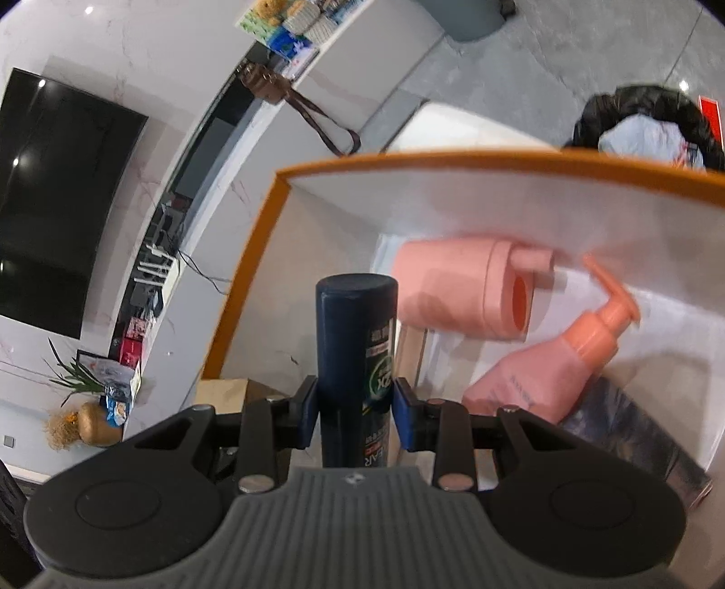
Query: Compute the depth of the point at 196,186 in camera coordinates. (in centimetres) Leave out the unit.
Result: 124.8
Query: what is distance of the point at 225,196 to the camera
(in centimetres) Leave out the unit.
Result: 110.0
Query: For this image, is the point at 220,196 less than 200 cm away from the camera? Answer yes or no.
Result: yes
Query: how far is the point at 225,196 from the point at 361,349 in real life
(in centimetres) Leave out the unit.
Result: 116.6
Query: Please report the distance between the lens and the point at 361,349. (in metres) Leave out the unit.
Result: 0.111
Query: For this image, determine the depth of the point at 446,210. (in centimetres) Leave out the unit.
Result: 16.9
